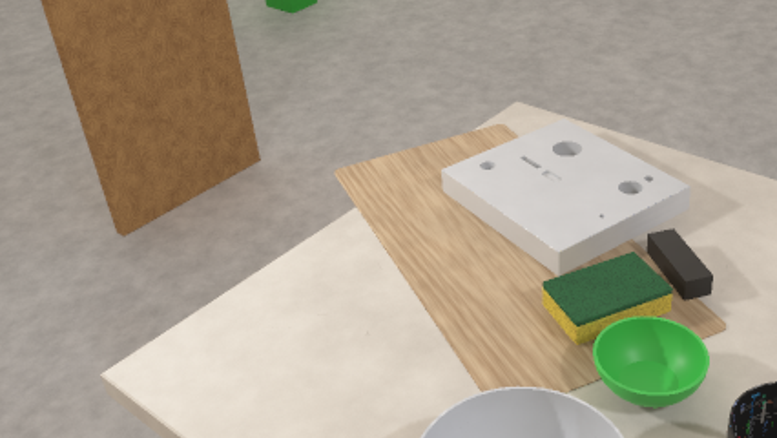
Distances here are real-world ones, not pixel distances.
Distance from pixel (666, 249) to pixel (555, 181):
6.4 in
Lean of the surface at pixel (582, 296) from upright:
90 degrees
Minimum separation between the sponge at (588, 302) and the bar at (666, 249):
0.8 in
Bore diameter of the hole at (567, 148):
1.4 in
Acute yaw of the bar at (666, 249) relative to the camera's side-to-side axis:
79 degrees
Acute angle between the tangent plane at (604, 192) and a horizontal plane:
0 degrees
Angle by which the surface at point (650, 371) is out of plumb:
89 degrees
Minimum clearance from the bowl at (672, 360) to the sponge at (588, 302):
0.9 in
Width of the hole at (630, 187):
1.0 in
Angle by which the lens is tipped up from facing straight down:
56 degrees
